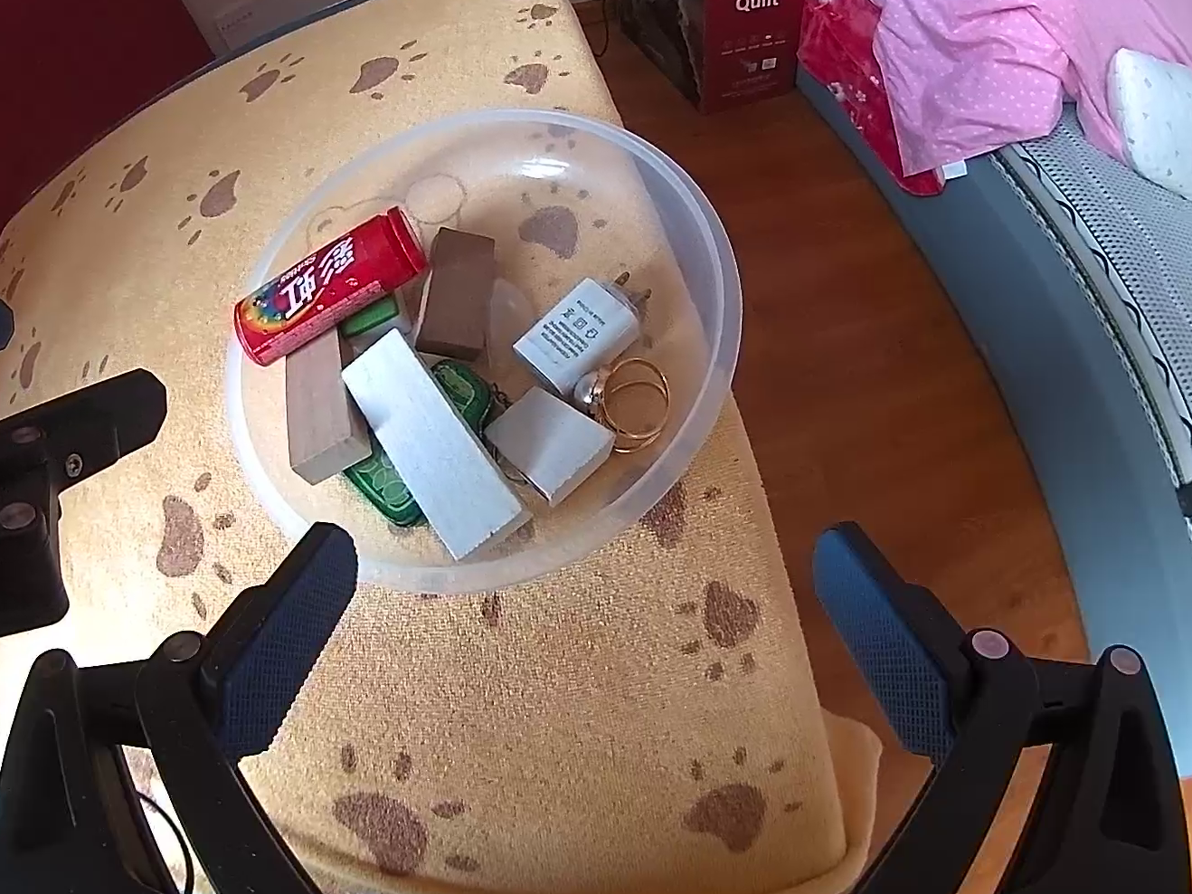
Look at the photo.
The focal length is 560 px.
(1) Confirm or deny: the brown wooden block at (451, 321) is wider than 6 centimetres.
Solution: No
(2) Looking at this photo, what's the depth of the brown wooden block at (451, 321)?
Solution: 22.4 centimetres
